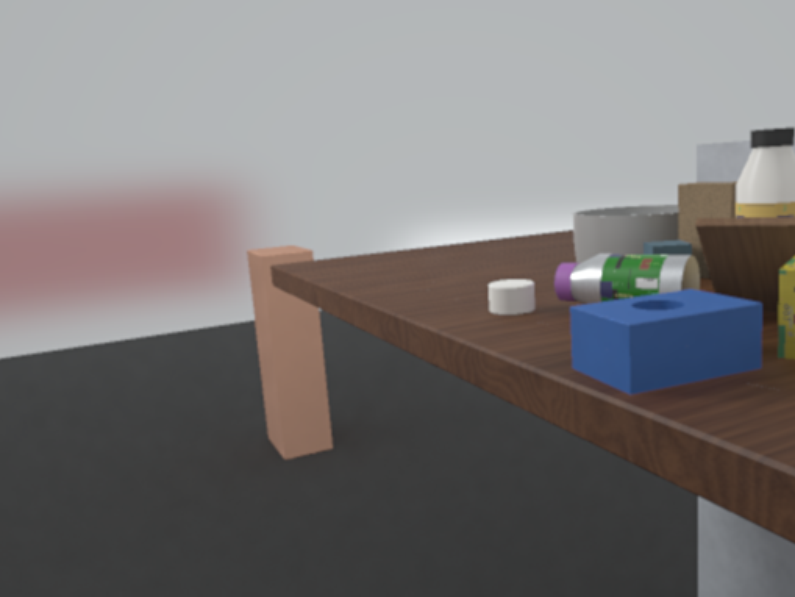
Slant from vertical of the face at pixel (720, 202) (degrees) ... 0
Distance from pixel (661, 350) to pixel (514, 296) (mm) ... 209
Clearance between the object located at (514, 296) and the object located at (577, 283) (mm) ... 21
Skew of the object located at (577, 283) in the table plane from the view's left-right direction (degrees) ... 39
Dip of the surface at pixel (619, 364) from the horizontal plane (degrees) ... 90
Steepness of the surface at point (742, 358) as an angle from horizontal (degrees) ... 90
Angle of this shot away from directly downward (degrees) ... 80
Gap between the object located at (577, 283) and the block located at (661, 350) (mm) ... 59
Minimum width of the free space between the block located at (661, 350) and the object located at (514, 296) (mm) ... 150
